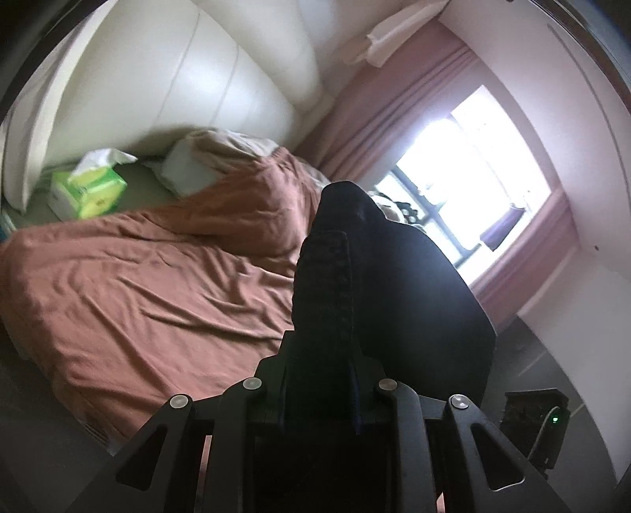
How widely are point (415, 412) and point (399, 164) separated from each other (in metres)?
2.729

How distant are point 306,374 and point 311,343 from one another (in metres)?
0.011

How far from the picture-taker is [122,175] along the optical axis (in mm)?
372

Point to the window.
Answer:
(473, 177)

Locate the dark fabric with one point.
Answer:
(375, 299)

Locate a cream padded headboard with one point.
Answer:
[196,79]

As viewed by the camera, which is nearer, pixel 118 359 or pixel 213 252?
pixel 118 359

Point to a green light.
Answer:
(555, 419)

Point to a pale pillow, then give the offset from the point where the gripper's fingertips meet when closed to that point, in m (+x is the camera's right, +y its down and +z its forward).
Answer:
(205, 166), offset (-0.249, -0.275, 0.338)

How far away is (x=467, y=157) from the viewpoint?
206.2 cm

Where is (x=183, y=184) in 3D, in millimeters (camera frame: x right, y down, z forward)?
(-306, -204, 474)

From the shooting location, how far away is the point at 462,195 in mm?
2294

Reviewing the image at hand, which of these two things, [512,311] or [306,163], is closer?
[306,163]

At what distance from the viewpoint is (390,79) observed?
4.180ft

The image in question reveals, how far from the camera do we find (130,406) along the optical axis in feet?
0.553

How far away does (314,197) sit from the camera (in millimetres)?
912

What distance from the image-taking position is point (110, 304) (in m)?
0.224

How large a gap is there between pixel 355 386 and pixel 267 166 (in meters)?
0.585

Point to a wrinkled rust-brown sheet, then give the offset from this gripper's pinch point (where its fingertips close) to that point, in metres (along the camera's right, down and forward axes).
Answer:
(138, 299), offset (-0.246, 0.002, 0.139)

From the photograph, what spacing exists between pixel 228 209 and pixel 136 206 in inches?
7.92

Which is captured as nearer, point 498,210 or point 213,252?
point 213,252

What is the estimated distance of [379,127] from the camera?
4.664 feet

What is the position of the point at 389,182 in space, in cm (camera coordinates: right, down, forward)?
(79.3, -99.4, 243.9)
